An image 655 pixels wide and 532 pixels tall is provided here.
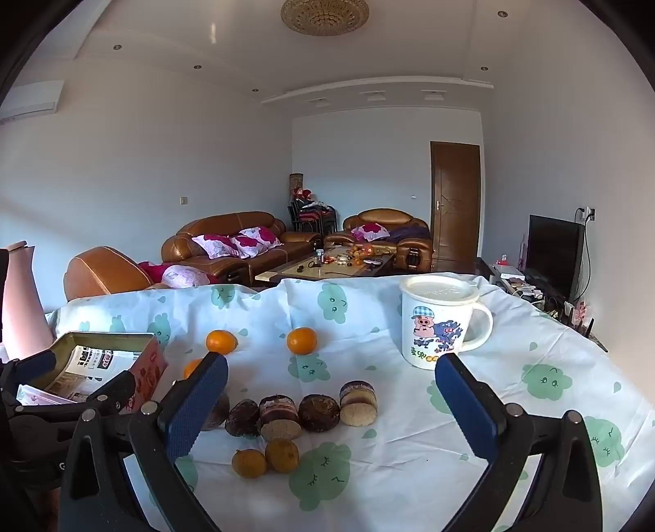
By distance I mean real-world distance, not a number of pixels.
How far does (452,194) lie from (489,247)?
1.117 metres

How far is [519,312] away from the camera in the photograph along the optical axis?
0.281 m

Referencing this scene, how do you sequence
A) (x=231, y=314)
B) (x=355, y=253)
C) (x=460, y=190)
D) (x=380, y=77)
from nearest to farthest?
(x=231, y=314) < (x=355, y=253) < (x=380, y=77) < (x=460, y=190)

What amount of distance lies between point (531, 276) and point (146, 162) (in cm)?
373.5

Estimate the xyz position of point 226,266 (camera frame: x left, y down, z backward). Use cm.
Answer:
(90.4, -13.8, -207.3)

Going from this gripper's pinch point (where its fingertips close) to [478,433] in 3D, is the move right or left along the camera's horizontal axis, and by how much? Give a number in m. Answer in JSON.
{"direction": "right", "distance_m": 0.047}

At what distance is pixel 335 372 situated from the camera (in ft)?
0.909

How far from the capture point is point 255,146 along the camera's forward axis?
348.4 cm

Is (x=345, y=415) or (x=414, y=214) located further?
(x=414, y=214)

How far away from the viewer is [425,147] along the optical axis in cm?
366.7

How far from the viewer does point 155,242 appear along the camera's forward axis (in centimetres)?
221.4

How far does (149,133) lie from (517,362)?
3183mm

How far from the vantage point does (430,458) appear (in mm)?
155

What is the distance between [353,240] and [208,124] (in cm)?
260.7

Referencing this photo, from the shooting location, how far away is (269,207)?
13.127 feet

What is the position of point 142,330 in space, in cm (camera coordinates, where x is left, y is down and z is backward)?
(29.6, 7.6, -31.1)

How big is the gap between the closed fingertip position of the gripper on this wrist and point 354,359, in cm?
18.5

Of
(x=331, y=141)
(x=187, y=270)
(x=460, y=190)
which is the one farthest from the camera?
(x=331, y=141)

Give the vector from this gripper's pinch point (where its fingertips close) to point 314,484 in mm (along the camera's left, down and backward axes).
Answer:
(13, 112, -10)

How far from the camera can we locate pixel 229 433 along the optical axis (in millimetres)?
174

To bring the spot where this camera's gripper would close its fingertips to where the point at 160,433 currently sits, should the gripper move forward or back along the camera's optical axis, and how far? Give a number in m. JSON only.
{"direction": "back", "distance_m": 0.077}

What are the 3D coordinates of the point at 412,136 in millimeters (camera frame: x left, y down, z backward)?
(-1427, -2537, -3678)

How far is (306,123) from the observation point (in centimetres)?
418.3

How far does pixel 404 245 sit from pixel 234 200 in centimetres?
243.9

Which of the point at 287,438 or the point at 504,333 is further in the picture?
the point at 504,333

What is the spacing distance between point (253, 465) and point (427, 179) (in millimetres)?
4486

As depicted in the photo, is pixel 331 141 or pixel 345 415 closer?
pixel 345 415
